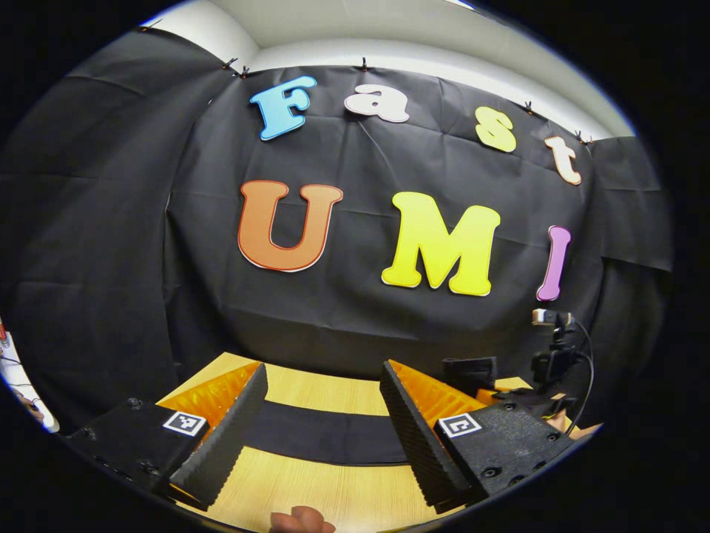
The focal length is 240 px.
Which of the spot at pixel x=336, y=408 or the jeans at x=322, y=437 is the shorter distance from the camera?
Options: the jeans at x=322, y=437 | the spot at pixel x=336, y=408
the jeans at x=322, y=437
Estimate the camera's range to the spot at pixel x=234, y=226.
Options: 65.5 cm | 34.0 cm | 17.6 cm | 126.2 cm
65.5 cm
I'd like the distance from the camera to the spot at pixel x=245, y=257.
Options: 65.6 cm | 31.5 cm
65.6 cm
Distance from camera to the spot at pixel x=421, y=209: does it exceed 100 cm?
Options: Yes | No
No
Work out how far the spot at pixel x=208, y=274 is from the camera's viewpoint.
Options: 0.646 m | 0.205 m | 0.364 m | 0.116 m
0.646 m
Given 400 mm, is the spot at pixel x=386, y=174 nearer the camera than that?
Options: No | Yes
No
